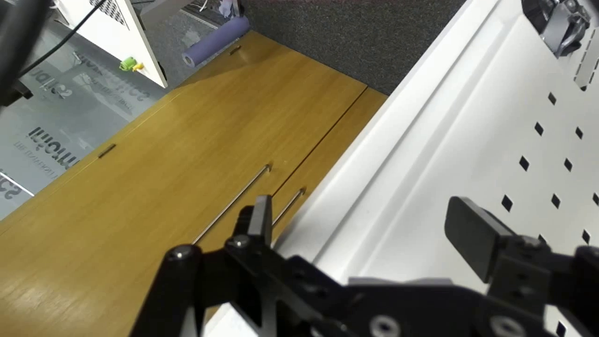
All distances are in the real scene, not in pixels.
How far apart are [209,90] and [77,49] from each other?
1.228m

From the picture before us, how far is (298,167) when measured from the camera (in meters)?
1.579

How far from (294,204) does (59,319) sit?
1.019 metres

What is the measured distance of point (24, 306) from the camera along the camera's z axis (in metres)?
1.253

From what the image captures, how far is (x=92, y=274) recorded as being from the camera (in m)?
1.314

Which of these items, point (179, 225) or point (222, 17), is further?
point (222, 17)

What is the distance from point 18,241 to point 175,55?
170.4 cm

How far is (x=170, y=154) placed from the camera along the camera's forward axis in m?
1.625

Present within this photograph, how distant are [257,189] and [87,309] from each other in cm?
82.1

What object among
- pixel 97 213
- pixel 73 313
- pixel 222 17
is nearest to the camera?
pixel 73 313

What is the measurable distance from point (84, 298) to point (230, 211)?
656 mm

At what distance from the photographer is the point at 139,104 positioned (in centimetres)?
201.6

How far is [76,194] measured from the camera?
150.7cm

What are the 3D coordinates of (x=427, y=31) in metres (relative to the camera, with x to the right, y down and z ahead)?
(0.591, -0.609, 1.429)

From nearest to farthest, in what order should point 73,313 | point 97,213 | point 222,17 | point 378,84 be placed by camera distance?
point 73,313, point 97,213, point 378,84, point 222,17

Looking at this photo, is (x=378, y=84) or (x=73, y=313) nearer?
(x=73, y=313)

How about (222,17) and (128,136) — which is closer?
(128,136)

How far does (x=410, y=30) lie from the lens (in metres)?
1.469

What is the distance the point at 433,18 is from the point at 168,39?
2.169 metres

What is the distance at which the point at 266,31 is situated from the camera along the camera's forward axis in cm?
207.8

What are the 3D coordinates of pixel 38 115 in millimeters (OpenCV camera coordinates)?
(-1592, -327, 1990)

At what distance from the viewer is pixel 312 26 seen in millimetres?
1814

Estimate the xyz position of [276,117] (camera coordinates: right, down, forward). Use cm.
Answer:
(-9.7, -27.5, 174.7)
